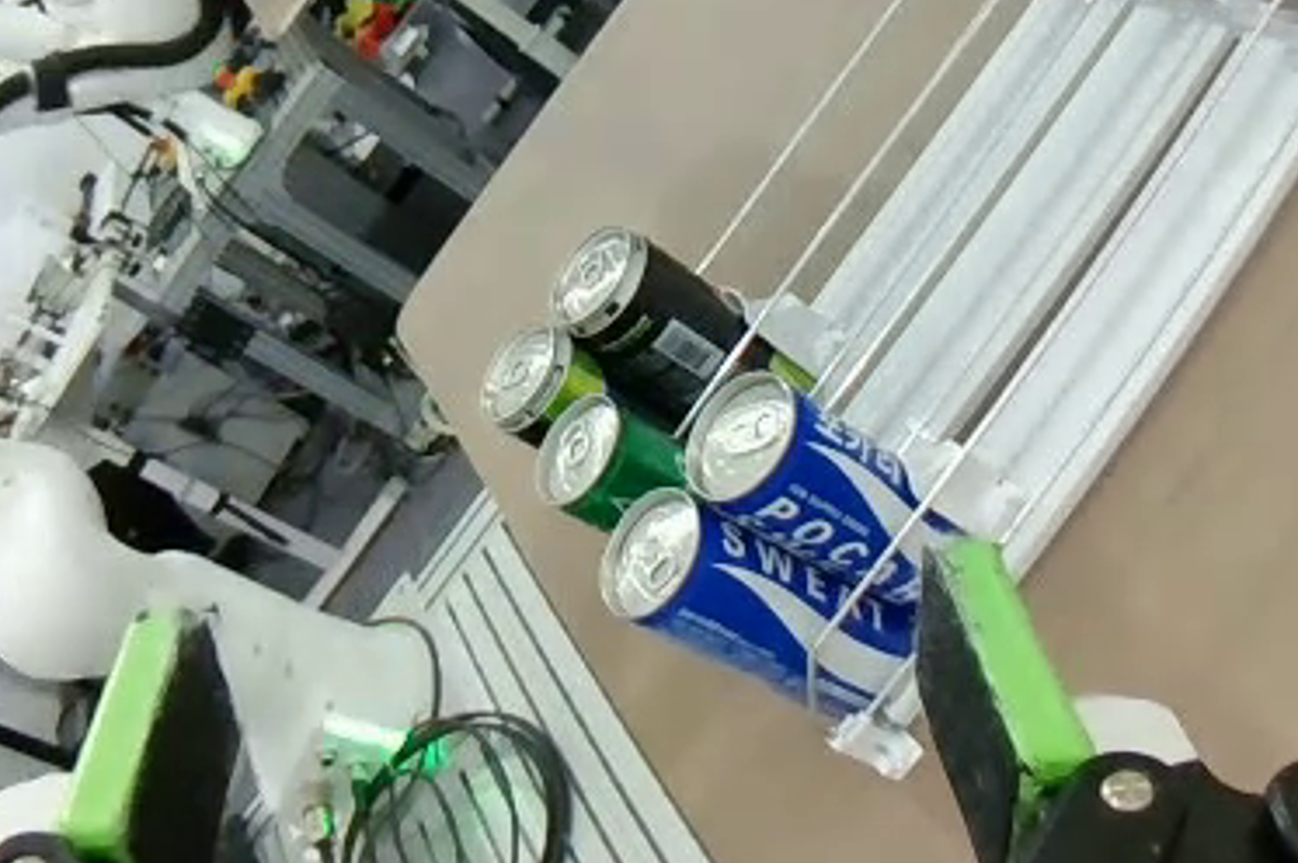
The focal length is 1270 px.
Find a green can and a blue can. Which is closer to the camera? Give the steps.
Green can: at (600, 461), depth ~ 51.2 cm
Blue can: at (777, 468), depth ~ 43.4 cm
Depths: 43.4 < 51.2
Answer: blue can
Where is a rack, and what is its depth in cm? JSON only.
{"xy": [1132, 113], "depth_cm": 57.6}
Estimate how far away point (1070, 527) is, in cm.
49.3
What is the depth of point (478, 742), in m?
0.92
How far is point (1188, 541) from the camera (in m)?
0.45
